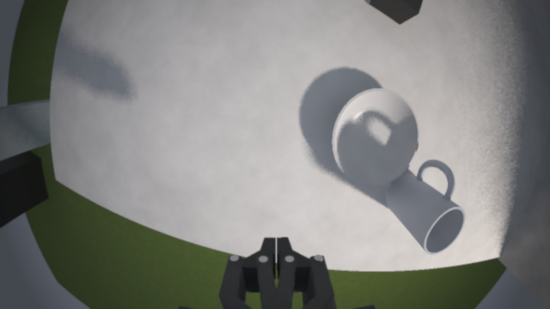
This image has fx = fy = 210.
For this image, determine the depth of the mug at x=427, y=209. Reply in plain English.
Looks like 181 millimetres.

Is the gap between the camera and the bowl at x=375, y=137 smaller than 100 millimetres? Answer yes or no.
No

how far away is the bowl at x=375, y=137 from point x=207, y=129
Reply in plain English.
It comes to 219 millimetres.

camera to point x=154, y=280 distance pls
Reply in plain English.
I'd estimate 1572 millimetres.

